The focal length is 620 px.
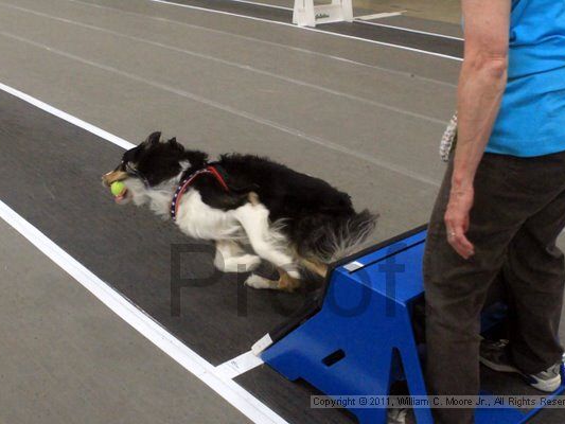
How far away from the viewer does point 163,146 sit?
326cm

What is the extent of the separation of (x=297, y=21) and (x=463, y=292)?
849 cm

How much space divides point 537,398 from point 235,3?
10.4 m

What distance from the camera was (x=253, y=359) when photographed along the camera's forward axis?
280cm

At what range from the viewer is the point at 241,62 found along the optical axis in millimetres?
7740

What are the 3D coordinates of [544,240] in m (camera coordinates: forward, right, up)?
(2.11, 0.89, -0.10)

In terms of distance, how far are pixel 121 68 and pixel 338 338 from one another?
19.7 feet

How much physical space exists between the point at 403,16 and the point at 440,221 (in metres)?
9.62

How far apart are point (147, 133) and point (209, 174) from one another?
2616 mm

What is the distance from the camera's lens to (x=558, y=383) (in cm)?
253

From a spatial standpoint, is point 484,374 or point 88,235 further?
point 88,235

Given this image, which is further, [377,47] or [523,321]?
[377,47]

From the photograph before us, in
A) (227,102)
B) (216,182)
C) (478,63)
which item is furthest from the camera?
(227,102)

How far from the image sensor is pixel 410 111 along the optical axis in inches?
239

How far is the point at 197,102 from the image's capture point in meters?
6.33

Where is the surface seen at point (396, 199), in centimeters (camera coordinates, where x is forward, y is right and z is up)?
(429, 80, 8)

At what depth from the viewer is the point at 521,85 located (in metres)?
1.69

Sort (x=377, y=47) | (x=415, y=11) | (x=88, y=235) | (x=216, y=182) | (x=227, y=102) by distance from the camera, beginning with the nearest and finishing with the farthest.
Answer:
1. (x=216, y=182)
2. (x=88, y=235)
3. (x=227, y=102)
4. (x=377, y=47)
5. (x=415, y=11)

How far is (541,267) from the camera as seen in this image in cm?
219

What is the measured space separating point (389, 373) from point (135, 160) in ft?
5.80

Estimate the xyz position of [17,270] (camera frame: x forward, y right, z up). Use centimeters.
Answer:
(346, -148, -33)

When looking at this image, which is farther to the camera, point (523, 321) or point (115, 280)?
point (115, 280)

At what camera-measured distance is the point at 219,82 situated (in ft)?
22.9
